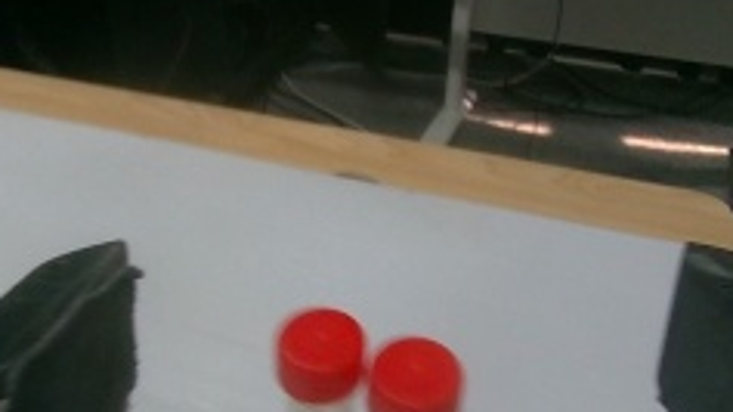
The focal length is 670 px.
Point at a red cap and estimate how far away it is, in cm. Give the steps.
Location: (415, 388)
Endpoints: (369, 388), (459, 388)
Apparent size = 459 - 369 = 90 px
Real size ~ 1.9 cm
Depth = focal length * real size / apparent size = 670 * 1.9 / 90 = 14.1 cm
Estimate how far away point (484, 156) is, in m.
0.501
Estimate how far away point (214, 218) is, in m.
0.410
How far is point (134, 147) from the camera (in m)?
0.481
